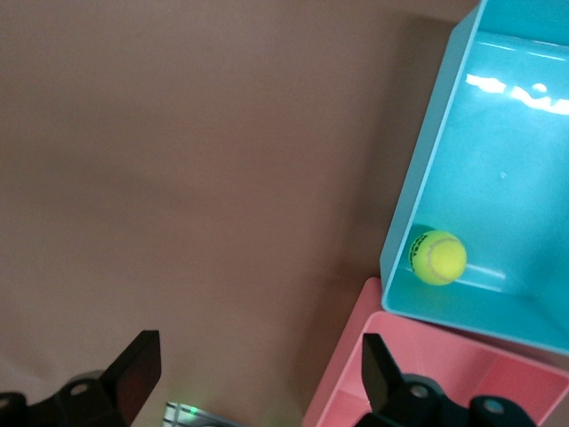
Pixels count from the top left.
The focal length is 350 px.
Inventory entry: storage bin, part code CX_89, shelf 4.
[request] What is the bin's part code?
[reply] The bin's part code is CX_89.
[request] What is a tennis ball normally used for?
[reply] It is normally hit back and forth with rackets in a game of tennis.
[request] What distance separates the spot at pixel (473, 160) from the yellow-green tennis ball at (437, 258)? Report lengths in mm. Answer in a sentence.
[reply] Between the spot at pixel (473, 160) and the yellow-green tennis ball at (437, 258), the distance is 126 mm.
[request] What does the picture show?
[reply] A yellow-green ball sits in an open blue bin beside a pink container on a brownish surface, with black gripper parts at the bottom edge.
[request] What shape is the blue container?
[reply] The blue container is a rectangular, open-topped box.
[request] Which is closest to the camera between the yellow-green tennis ball at (437, 258) and the spot at pixel (48, 246)? Answer in a sentence.
[reply] Comparing how far the yellow-green tennis ball at (437, 258) and the spot at pixel (48, 246) are from the camera, the nearer is the yellow-green tennis ball at (437, 258).
